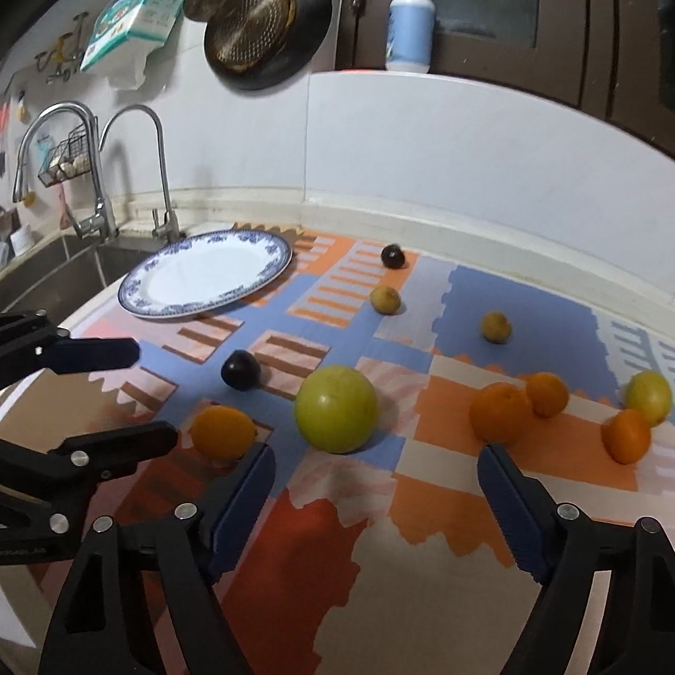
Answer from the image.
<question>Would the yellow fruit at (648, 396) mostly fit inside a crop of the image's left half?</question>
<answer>no</answer>
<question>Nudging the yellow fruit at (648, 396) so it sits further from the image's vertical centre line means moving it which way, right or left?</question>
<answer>right</answer>
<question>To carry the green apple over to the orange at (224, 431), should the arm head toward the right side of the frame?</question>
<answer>no</answer>
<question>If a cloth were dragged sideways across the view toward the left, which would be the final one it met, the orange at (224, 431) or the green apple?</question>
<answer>the orange</answer>
